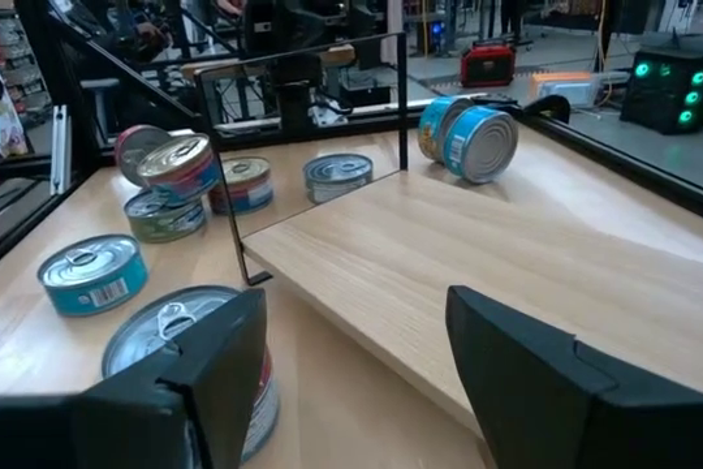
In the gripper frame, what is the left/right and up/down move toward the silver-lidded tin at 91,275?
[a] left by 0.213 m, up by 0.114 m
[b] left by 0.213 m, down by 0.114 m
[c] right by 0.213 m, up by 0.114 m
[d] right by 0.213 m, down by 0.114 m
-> b
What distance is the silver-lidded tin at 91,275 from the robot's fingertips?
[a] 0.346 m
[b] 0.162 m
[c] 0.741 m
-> a
